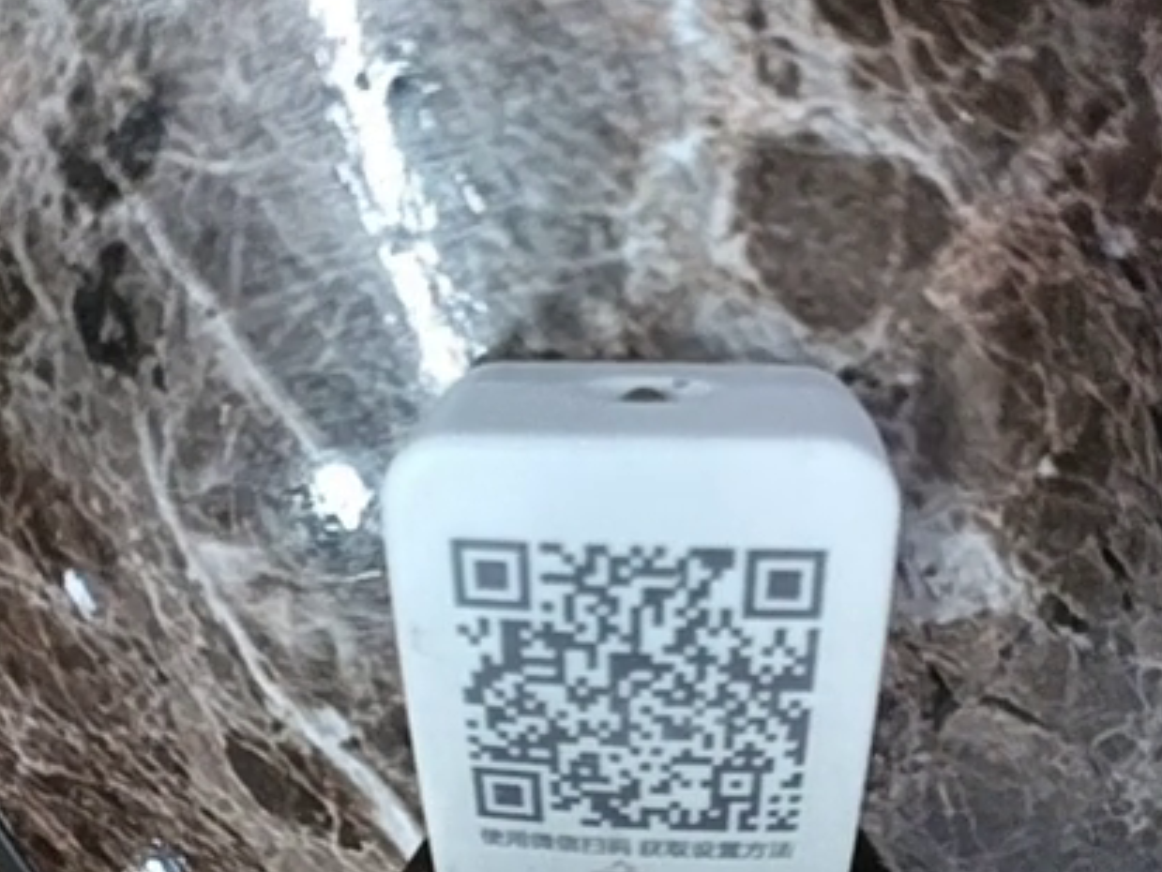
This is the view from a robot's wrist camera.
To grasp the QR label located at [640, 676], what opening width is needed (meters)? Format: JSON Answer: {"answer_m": 0.024}
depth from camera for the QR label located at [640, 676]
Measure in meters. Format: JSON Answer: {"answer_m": 0.063}
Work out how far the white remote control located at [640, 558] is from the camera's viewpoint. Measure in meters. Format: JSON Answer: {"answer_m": 0.061}
